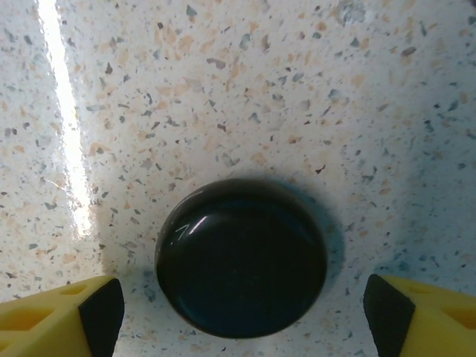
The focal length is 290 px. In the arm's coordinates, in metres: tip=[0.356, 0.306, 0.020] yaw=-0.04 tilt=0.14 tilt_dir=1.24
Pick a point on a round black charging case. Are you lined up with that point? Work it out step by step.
Round black charging case: at (242, 256)
Where the gripper would land: (243, 289)
Offset right in the picture ~ -0.001 m
Offset up in the picture ~ 0.017 m
Picture right, in the arm's axes = (cos(yaw), sin(yaw)) = (cos(-0.04), sin(-0.04)) = (0.999, -0.040)
Picture up, in the arm's axes = (-sin(yaw), cos(yaw)) = (0.040, 0.999)
Move = offset right * picture right + offset up * picture up = -0.001 * (0.999, -0.040) + 0.017 * (0.040, 0.999) = (0.000, 0.017) m
Target = tip + move = (0.356, 0.306) + (0.000, 0.017) = (0.356, 0.323) m
Distance to move = sqrt(0.000**2 + 0.017**2) = 0.017 m
Lined up (within 0.02 m)? 0.017 < 0.02, so yes
